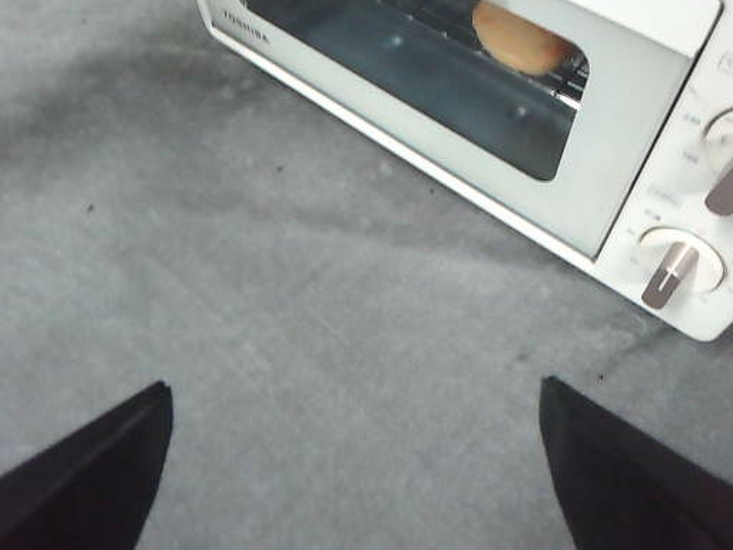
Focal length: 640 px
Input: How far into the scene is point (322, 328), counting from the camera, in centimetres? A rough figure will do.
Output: Close to 37 cm.
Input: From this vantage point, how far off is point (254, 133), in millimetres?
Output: 438 mm or so.
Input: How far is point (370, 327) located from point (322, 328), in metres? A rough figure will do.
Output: I get 0.03 m.
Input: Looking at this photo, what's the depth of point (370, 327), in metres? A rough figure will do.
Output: 0.37 m or so.
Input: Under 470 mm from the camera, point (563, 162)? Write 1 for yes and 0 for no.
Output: 1
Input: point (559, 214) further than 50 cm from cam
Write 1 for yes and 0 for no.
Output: 0
